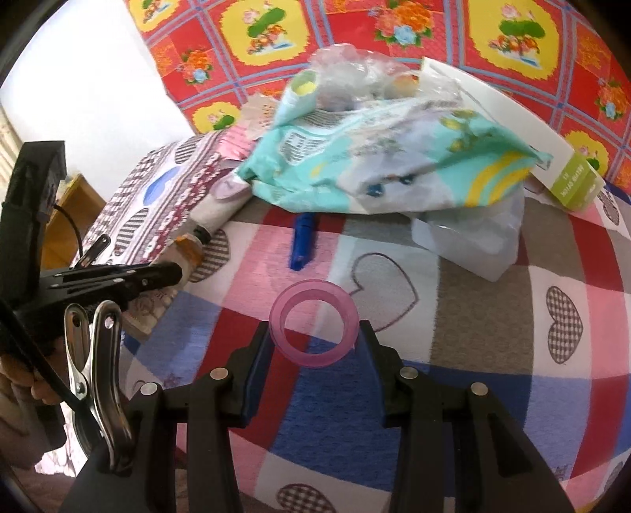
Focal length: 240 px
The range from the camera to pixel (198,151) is 331 mm.
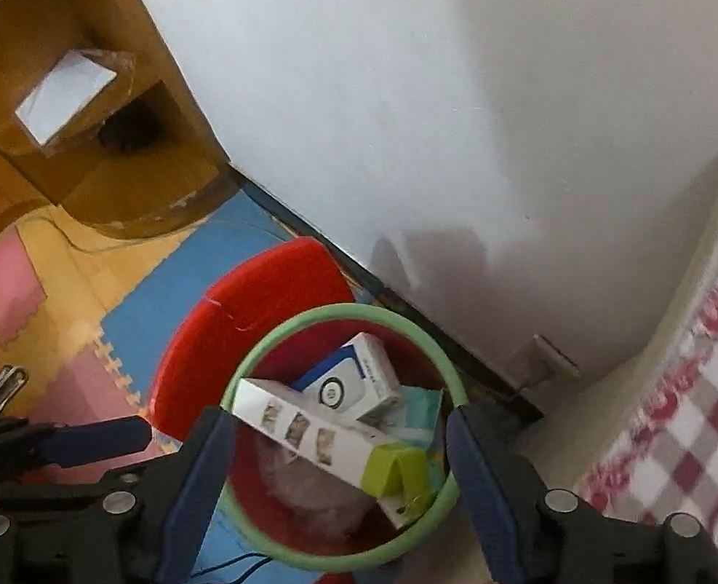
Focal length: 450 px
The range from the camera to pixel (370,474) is 321 mm.
